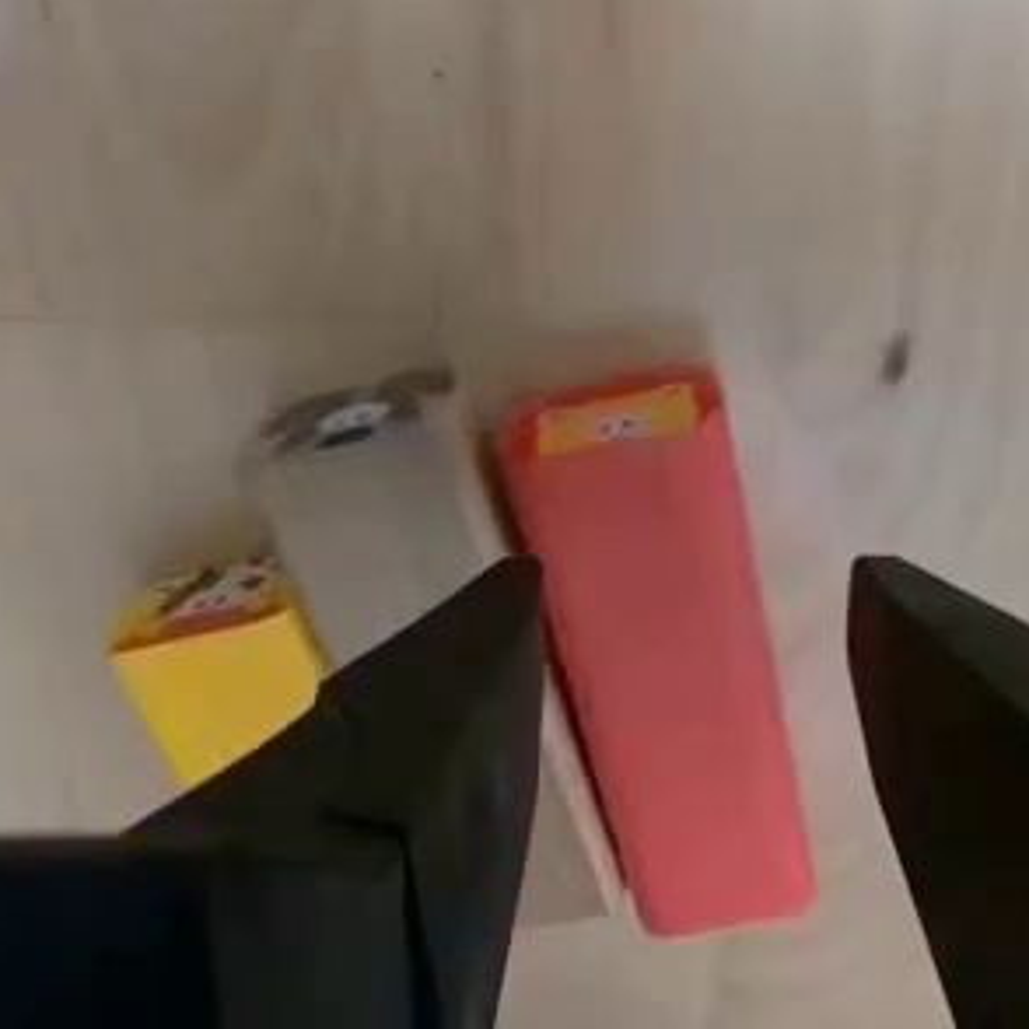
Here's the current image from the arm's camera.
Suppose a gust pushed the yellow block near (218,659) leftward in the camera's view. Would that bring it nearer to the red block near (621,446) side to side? no
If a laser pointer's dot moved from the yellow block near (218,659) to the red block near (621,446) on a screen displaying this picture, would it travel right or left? right
